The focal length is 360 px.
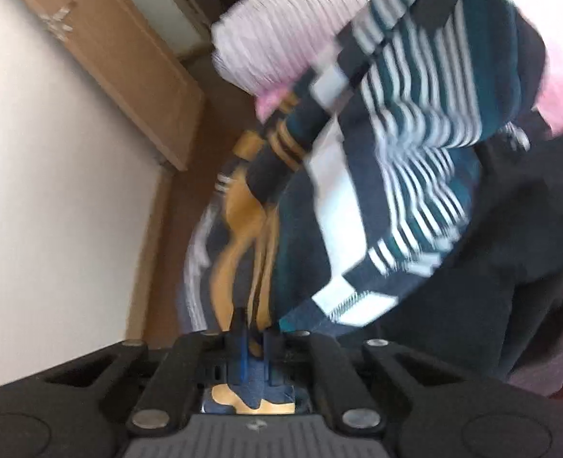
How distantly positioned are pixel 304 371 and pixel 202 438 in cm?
4.5

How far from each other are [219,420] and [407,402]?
3.8 centimetres

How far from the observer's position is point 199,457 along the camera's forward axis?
0.163 ft

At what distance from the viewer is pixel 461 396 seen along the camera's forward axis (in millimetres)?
63

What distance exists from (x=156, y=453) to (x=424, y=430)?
0.157 ft

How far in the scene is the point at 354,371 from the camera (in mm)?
79

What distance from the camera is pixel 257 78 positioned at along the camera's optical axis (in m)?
0.533

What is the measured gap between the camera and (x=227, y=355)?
10.1cm

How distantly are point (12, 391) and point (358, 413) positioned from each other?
7.3cm

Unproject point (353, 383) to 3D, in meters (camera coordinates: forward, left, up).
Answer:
(0.074, -0.016, -0.034)

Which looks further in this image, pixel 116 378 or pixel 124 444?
pixel 116 378

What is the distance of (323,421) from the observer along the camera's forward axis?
2.41 inches

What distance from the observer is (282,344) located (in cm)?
10.7

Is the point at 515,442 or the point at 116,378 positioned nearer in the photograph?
the point at 515,442

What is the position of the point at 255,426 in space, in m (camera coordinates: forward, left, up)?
(0.059, 0.004, -0.036)

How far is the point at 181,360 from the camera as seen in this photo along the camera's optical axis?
82 millimetres
